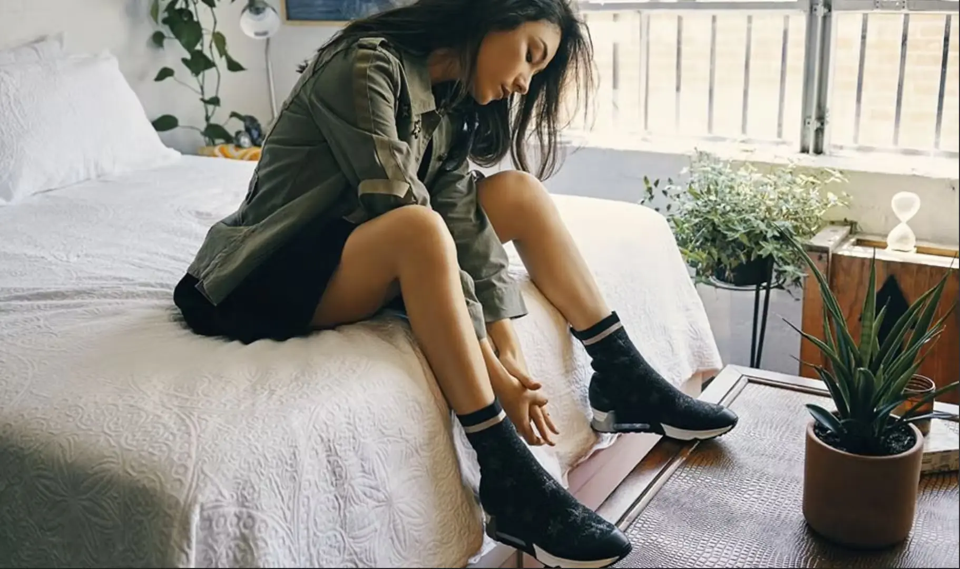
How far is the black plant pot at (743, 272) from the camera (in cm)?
236.7
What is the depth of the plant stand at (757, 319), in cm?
243.0
